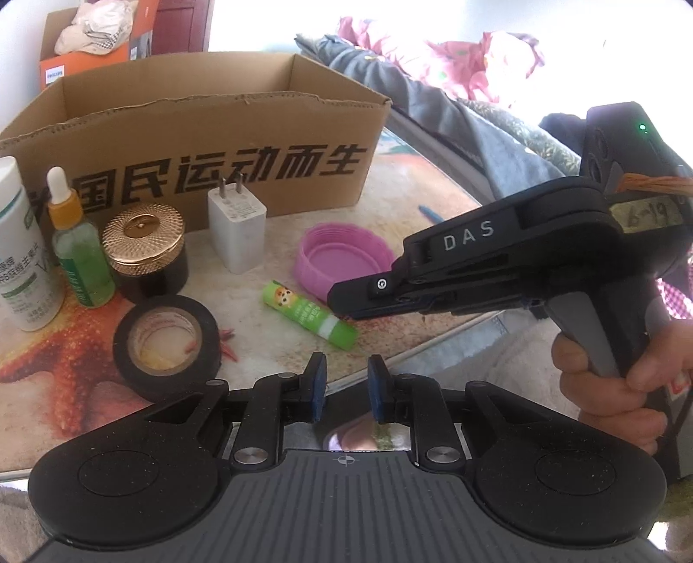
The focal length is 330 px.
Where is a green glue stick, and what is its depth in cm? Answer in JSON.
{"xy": [310, 314], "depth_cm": 19.2}
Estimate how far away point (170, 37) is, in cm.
123.6
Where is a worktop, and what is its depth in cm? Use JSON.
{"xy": [390, 182], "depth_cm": 36.3}
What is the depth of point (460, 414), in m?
0.090
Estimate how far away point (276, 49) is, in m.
1.591
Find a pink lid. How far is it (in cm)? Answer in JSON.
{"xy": [342, 256], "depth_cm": 23.8}
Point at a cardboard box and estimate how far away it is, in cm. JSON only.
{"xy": [195, 126], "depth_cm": 16.9}
